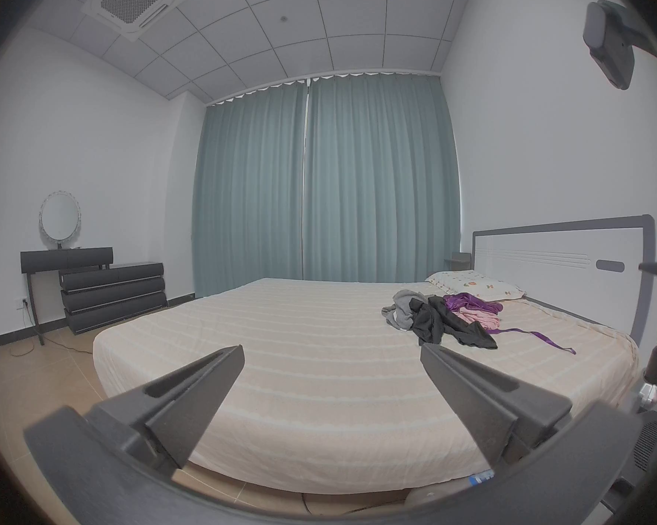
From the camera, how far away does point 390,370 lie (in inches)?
18.04

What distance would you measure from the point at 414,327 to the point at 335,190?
164.2cm

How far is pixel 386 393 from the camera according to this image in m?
0.37

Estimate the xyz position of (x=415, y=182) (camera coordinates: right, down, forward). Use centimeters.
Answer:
(90.1, -82.8, 179.6)

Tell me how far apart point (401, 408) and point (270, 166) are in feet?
7.75

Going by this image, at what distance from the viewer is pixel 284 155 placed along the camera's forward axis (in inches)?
78.28

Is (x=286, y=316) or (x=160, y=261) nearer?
(x=286, y=316)

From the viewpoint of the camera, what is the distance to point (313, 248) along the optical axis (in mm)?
2036

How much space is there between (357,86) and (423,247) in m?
2.06

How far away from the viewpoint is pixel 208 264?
230.1 cm

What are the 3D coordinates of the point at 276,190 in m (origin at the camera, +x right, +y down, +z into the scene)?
(-0.590, -0.807, 2.040)

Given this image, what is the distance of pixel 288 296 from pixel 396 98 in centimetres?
240.4

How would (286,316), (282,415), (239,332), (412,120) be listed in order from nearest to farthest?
(282,415)
(239,332)
(286,316)
(412,120)

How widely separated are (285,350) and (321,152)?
2.01 metres

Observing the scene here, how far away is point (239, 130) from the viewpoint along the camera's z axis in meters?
2.06

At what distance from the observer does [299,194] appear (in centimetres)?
200.2

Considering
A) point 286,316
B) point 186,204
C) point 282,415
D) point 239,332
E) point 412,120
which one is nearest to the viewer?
point 282,415

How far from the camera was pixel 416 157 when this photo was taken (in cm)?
175.9

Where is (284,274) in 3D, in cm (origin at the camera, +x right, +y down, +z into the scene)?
(-48.7, 13.0, 211.4)

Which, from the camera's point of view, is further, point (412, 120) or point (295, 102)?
point (295, 102)

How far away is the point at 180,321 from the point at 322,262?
1.48 m

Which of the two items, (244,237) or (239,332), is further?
(244,237)

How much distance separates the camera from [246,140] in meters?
2.05
